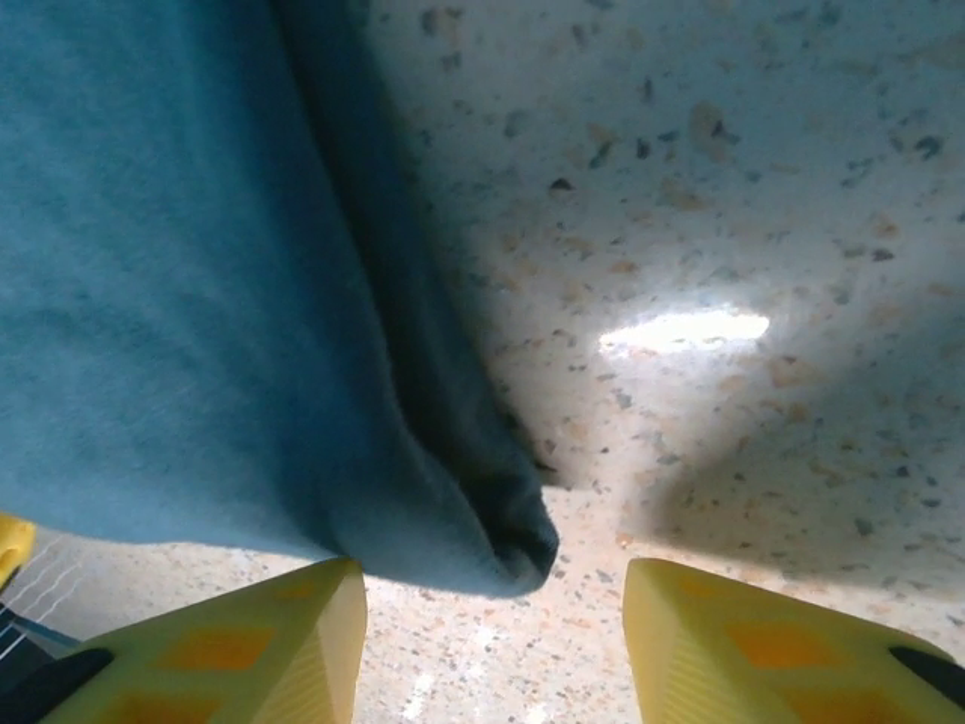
Question: My camera shows the blue fabric at (238,365); should I move up or down in this frame to point straight at it?
Answer: up

Question: What's the sideways correction so the jaws line up with the blue fabric at (238,365)?
Answer: left 3.7 centimetres

Question: how much further does the gripper need to advance to be level with the blue fabric at (238,365)
Answer: 0.9 centimetres

